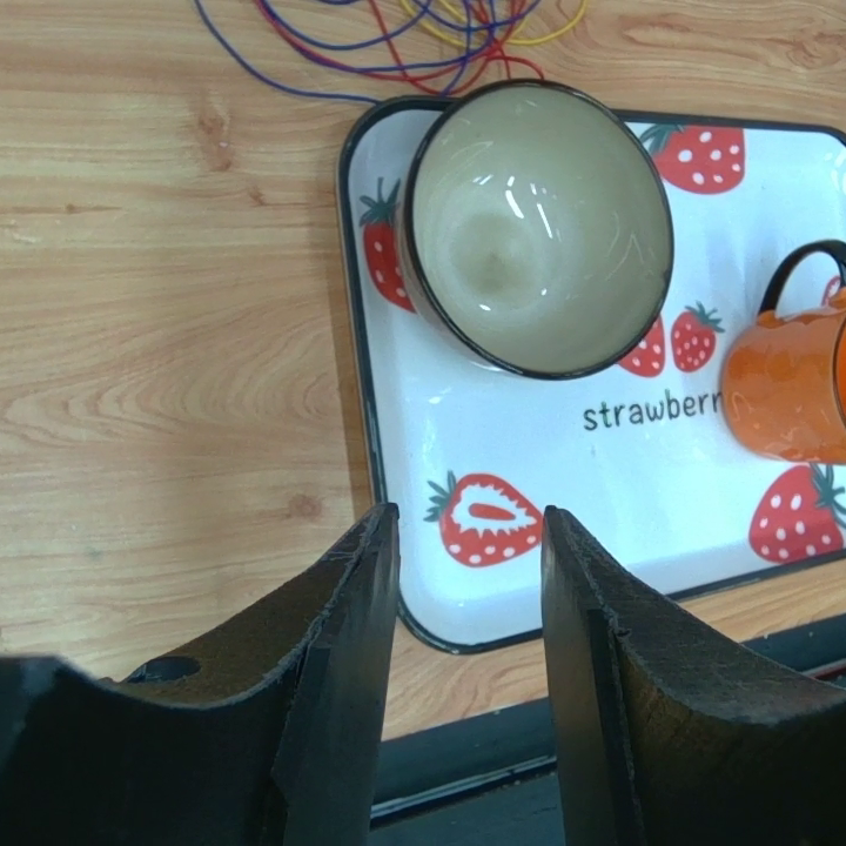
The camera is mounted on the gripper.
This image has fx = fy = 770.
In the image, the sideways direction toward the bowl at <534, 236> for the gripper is right.
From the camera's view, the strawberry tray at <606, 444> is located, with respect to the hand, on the right.
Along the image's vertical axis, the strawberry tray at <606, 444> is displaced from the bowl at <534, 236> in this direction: down.
